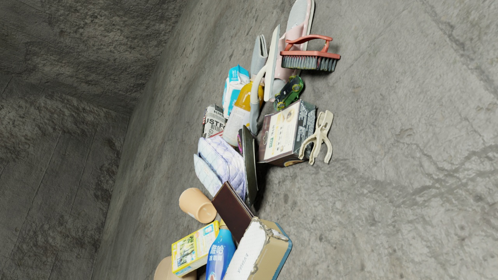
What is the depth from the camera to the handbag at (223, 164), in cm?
88.7
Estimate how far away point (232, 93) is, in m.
0.97
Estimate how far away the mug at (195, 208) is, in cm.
100.1
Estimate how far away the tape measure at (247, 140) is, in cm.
88.0
